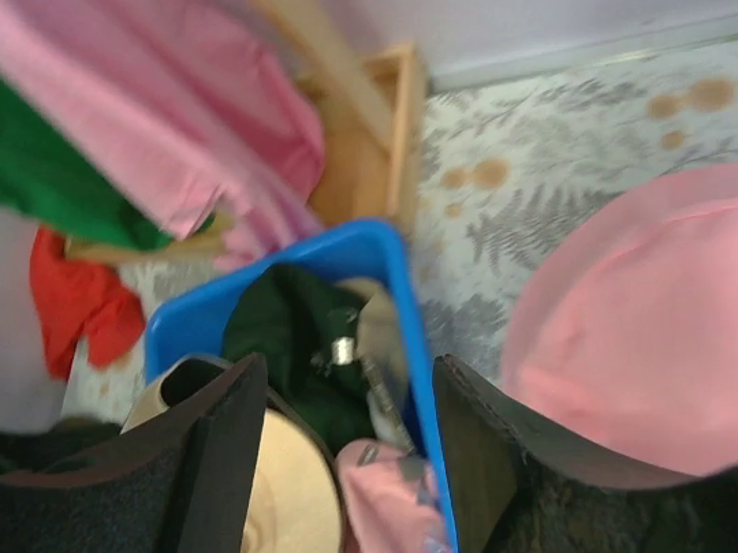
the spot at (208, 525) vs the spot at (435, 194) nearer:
The spot at (208, 525)
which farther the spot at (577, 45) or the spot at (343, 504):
The spot at (577, 45)
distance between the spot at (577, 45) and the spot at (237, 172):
0.47 meters
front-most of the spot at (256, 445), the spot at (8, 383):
The spot at (256, 445)
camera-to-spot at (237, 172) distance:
0.30 meters
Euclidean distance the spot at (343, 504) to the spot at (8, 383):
0.63 meters
